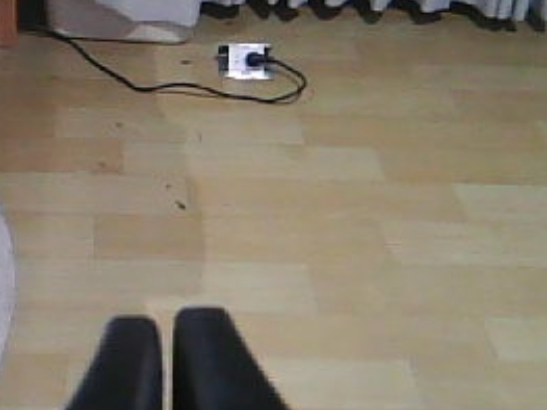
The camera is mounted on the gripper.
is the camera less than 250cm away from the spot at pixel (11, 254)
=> Yes.
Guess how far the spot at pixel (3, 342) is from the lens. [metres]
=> 1.452m.
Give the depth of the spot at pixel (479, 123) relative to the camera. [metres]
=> 2.173m.
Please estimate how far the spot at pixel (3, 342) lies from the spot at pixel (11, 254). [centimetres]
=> 20.4cm.
